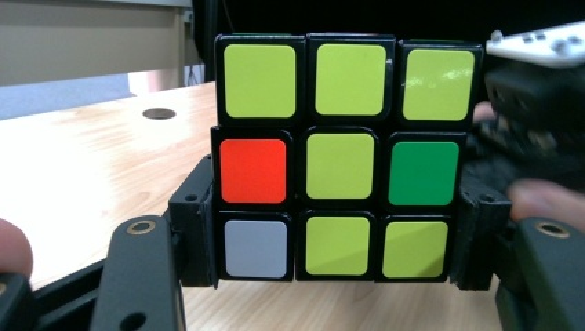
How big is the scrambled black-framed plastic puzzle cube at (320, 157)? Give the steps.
Real span: about 6.2 cm
Edge pixels: (213, 157), (461, 157)
Span in pixels = 461 - 213 = 248 px
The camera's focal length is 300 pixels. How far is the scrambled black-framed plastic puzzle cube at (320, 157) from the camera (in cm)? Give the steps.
Depth = focal length * real span / span in pixels = 300 * 6.2 / 248 = 7.5 cm
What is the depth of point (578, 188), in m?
0.14
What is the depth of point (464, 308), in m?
0.24
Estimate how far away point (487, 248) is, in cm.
7.5
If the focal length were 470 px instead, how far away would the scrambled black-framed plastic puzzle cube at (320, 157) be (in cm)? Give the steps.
Depth = focal length * real span / span in pixels = 470 * 6.2 / 248 = 11.8 cm
